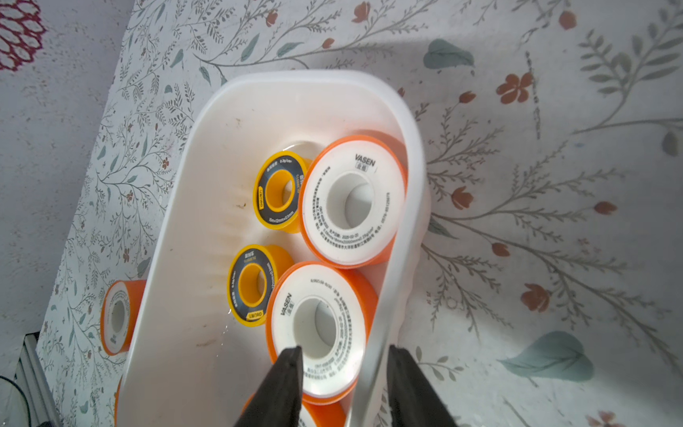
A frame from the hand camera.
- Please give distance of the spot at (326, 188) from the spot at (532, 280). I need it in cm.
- 12 cm
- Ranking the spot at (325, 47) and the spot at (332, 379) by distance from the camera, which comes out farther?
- The spot at (325, 47)
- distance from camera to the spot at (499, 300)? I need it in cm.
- 13 cm
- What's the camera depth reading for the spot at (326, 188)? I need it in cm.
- 16 cm
